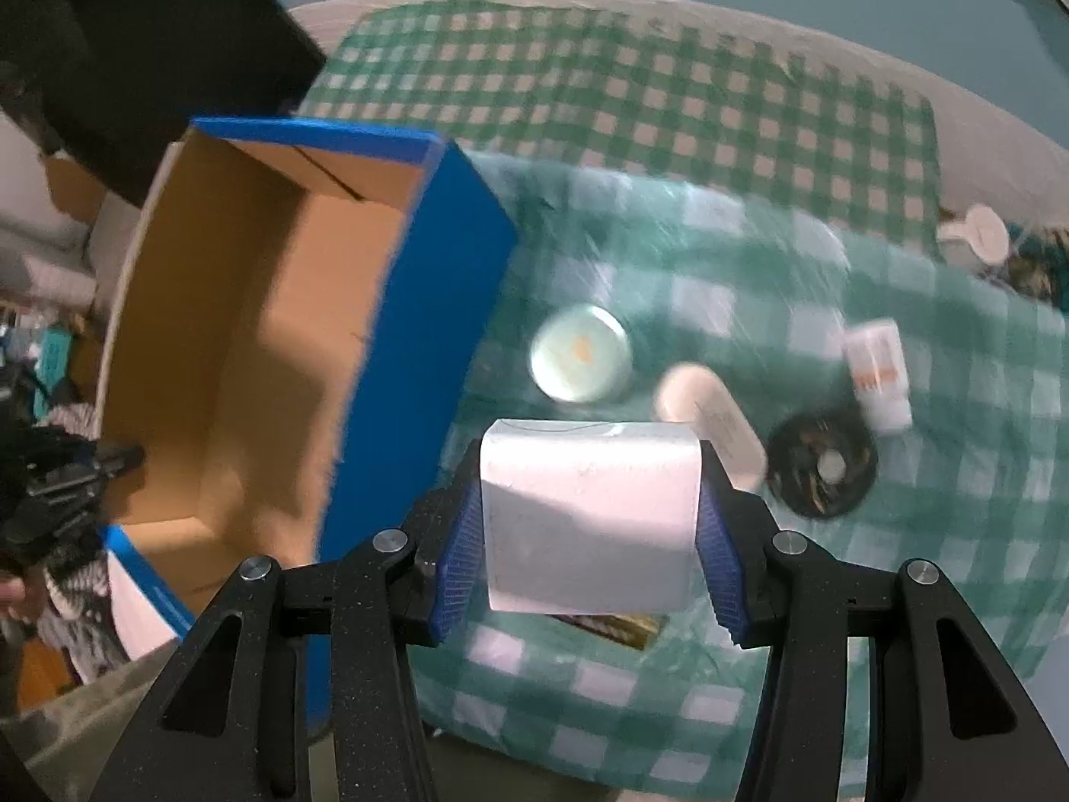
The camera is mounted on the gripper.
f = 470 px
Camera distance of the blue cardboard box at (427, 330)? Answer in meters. Roughly 0.198 meters.
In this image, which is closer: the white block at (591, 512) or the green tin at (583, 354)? The white block.
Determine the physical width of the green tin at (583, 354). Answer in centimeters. About 4.3 centimeters, judging by the image.
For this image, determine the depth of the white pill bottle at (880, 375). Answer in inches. It's roughly 8.2 inches from the lens.
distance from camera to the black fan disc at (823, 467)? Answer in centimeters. Close to 20.5 centimeters.
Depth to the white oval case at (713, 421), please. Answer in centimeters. 21.9 centimeters.
